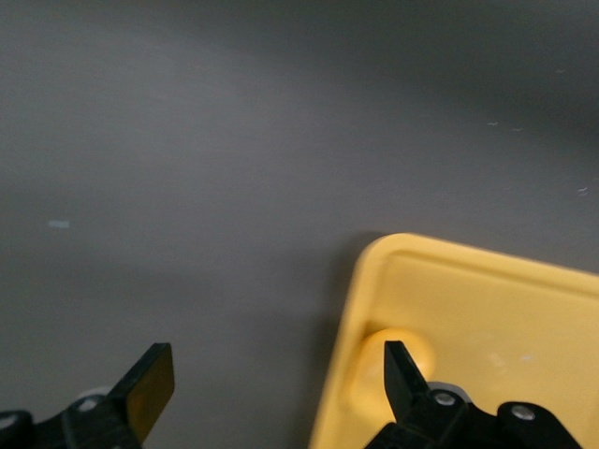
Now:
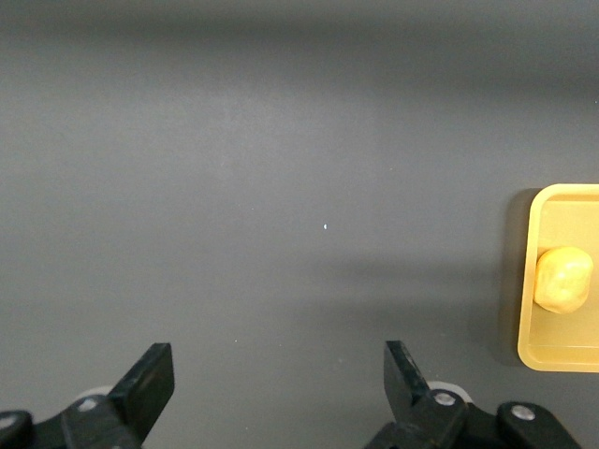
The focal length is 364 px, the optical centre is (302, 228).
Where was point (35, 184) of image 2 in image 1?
out of view
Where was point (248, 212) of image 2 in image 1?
out of view
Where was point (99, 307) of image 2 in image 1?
out of view
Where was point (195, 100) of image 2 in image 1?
out of view
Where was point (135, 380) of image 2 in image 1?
on the gripper
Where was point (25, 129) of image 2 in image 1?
out of view
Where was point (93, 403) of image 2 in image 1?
on the gripper
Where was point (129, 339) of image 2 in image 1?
out of view
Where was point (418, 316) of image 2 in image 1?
[186, 383]
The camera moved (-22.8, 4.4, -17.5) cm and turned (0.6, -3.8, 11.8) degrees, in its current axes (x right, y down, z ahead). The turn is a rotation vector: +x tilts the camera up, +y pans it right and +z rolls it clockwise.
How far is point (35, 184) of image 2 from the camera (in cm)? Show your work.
Same point in image 1: out of view, so can't triangulate
Estimated depth ≈ 52.7 cm
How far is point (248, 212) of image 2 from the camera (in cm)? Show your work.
Same point in image 1: out of view, so can't triangulate
Estimated depth ≈ 52.2 cm
